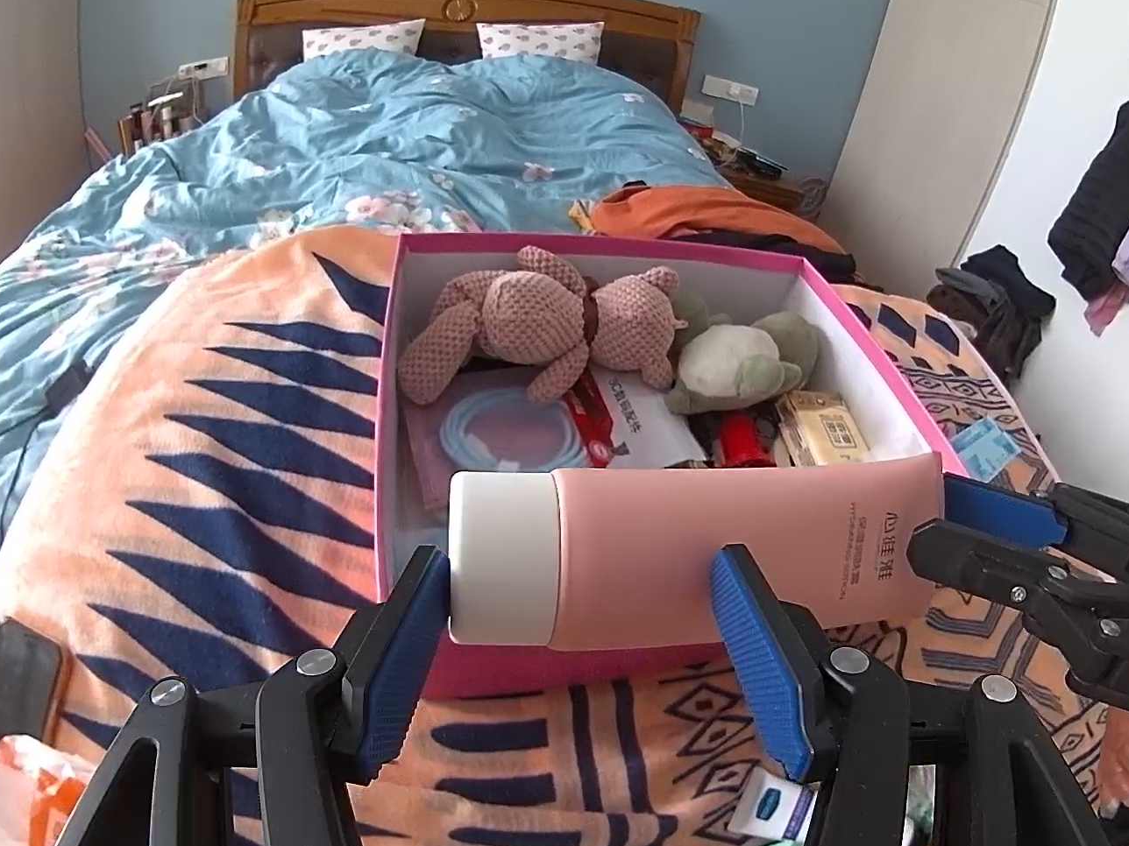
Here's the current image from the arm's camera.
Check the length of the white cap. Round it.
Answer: 0.04 metres
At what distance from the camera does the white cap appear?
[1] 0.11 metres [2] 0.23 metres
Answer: [1] 0.11 metres
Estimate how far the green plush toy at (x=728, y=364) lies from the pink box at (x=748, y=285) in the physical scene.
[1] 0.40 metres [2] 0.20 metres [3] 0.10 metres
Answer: [3] 0.10 metres
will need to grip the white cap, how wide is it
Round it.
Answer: 0.02 metres
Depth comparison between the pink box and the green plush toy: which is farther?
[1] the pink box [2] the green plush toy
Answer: [1] the pink box
